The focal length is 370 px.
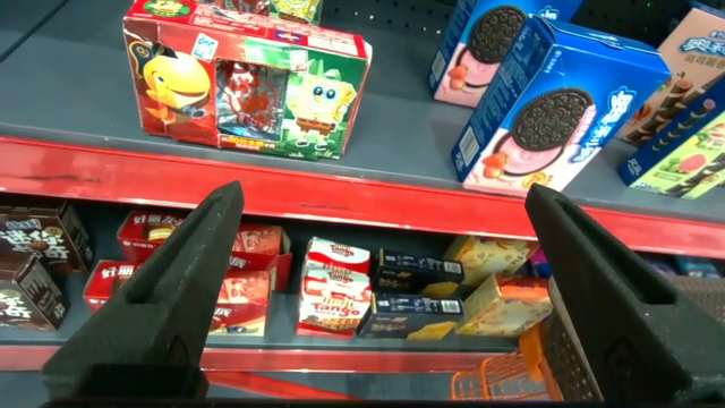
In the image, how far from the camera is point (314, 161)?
0.314 m

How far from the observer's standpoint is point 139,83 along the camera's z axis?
248 millimetres

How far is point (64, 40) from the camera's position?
1.104 ft

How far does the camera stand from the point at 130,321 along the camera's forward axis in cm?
7.0

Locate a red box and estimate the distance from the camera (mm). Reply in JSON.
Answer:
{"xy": [245, 74], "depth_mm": 250}

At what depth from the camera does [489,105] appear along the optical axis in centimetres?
31.2

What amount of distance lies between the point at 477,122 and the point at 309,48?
0.164 meters

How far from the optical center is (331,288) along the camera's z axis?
55.0cm

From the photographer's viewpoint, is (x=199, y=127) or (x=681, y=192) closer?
(x=199, y=127)

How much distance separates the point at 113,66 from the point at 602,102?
16.21 inches

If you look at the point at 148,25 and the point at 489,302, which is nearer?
the point at 148,25

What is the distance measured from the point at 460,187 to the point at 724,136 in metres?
0.271

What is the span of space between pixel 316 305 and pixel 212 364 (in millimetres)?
236

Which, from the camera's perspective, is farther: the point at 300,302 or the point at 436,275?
the point at 436,275

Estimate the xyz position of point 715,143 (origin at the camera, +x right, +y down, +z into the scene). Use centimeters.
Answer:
(35.9, -5.9, 37.2)

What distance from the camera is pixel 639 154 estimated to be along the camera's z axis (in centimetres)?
41.6

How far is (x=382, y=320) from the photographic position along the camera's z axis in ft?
1.975

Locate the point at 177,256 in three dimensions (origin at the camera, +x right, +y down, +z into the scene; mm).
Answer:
(-43, 13, 86)
